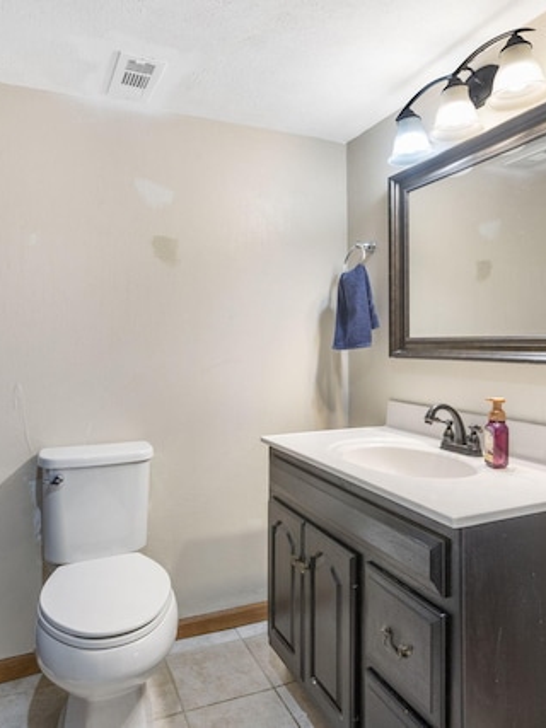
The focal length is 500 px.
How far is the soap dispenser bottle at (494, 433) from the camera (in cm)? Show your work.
Edge pixels: (496, 397), (495, 469)
Actual span ≈ 19.6 cm
Span in pixels = √((496 - 495)² + (469 - 397)²) = 72 px
Depth = focal length · actual span / span in pixels = 500 · 19.6 / 72 = 136.1 cm
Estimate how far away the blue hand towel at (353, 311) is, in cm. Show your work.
Edge pixels: (361, 262), (354, 349)
Actual span ≈ 36.2 cm
Span in pixels = √((361 - 354)² + (349 - 262)²) = 87 px
Depth = focal length · actual span / span in pixels = 500 · 36.2 / 87 = 208.0 cm
